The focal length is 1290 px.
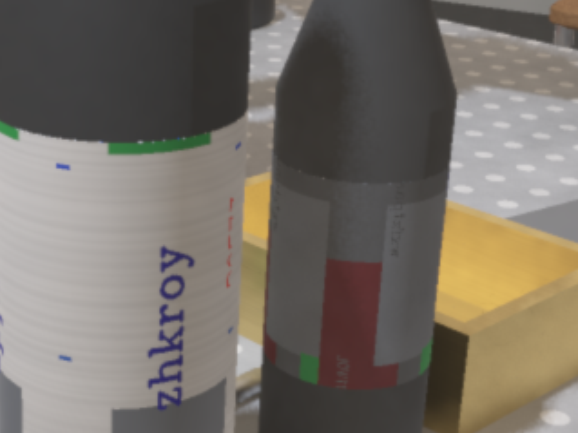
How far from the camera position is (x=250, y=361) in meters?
0.546

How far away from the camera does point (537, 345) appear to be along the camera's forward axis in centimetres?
52.0

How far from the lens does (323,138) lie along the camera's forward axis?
0.418 m

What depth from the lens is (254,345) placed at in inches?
22.04

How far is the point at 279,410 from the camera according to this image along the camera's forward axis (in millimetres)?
463

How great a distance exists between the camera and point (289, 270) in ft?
1.451

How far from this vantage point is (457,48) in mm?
1070
